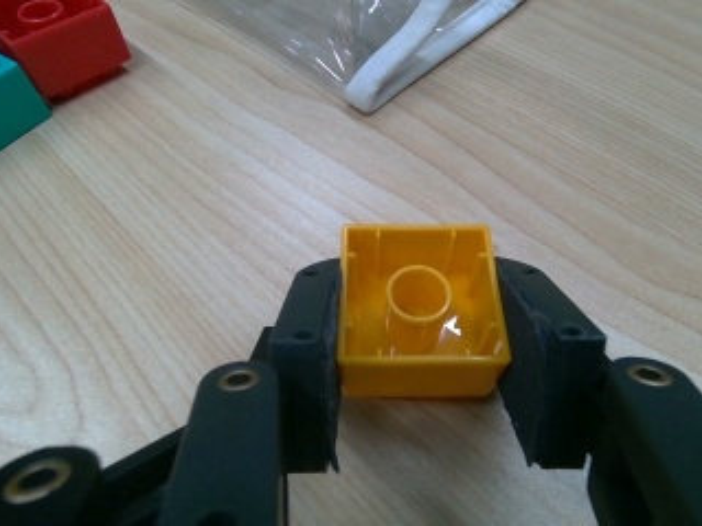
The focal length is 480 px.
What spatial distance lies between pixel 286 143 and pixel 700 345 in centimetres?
12.7

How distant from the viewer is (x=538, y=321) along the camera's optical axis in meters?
0.071

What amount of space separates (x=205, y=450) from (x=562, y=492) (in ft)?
0.253

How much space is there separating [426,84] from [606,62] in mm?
72

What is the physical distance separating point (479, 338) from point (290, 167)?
0.082 metres

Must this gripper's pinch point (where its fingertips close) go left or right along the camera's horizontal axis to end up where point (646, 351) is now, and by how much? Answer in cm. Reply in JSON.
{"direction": "right", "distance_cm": 5.7}

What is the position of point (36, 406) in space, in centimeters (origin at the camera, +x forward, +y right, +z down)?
(10.7, -6.8, 3.1)

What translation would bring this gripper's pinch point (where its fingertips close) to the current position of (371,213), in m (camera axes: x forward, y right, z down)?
(0.024, -0.009, -0.021)

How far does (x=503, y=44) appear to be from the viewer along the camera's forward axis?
0.593 ft

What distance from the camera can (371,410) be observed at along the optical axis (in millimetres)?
105

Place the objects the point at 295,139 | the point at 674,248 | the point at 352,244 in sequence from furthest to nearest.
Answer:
the point at 295,139
the point at 674,248
the point at 352,244

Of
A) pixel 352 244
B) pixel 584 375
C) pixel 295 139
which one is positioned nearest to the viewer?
pixel 584 375

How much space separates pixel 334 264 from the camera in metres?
0.092

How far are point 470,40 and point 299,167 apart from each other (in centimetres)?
9.1

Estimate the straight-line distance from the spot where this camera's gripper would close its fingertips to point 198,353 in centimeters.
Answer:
5.2

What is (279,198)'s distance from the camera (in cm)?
13.9

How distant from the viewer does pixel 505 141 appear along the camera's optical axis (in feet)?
0.498

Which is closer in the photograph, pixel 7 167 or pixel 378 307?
pixel 378 307

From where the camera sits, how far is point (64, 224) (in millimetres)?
135

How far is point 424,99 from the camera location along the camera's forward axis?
16.3 cm

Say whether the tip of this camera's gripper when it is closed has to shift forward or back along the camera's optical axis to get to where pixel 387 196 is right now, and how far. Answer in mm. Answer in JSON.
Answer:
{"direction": "forward", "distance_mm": 28}

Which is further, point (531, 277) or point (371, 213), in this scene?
point (371, 213)

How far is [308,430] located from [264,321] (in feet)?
0.166

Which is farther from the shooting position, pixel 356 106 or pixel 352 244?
pixel 356 106

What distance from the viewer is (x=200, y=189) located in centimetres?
14.1

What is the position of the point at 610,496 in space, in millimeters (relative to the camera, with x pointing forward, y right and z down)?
(63, 36, 32)

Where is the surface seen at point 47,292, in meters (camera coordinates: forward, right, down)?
(0.123, -0.076, 0.007)
